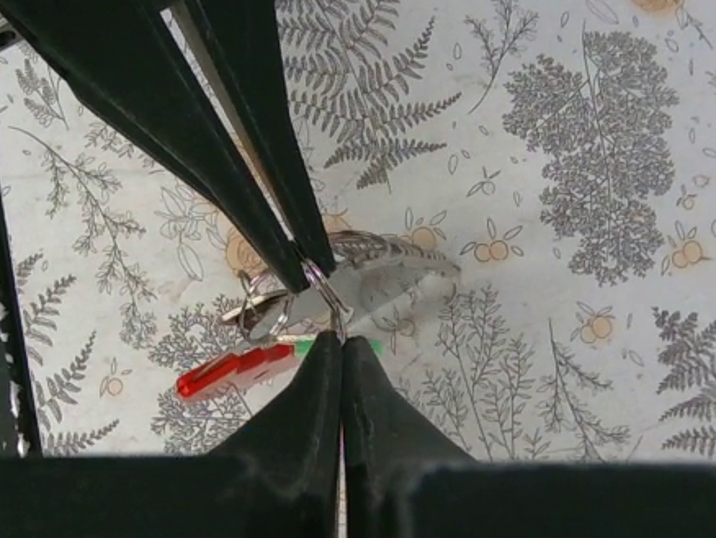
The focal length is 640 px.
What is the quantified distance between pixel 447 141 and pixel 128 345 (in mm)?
182

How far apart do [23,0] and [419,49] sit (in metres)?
0.255

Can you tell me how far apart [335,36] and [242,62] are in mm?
221

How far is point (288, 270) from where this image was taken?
14.6 centimetres

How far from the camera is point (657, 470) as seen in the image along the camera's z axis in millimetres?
34

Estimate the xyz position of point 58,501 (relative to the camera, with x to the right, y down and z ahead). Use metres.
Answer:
(-0.016, 0.012, 0.033)

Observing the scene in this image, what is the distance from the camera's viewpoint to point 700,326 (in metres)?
0.307

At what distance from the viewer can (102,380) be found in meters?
0.294

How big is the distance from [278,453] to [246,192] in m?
0.065

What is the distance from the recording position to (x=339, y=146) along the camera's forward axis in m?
0.314

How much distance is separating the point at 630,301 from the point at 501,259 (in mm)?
65

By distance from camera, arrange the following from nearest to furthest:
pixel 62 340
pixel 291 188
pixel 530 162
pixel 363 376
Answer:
pixel 363 376 → pixel 291 188 → pixel 62 340 → pixel 530 162

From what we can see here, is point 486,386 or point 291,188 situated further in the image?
point 486,386

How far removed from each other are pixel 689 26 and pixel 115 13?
322 millimetres

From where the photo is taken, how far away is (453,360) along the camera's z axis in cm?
30.1

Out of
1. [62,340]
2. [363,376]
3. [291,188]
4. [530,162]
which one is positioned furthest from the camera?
[530,162]

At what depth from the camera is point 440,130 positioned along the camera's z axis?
31.7cm

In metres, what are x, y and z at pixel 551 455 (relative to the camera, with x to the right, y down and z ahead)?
(0.089, 0.086, 0.296)

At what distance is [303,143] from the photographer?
12.37 inches

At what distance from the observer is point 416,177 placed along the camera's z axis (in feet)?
1.028

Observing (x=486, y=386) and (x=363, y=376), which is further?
(x=486, y=386)

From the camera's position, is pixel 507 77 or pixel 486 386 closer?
pixel 486 386

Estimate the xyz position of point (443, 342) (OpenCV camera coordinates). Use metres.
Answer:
(0.040, 0.035, 0.302)
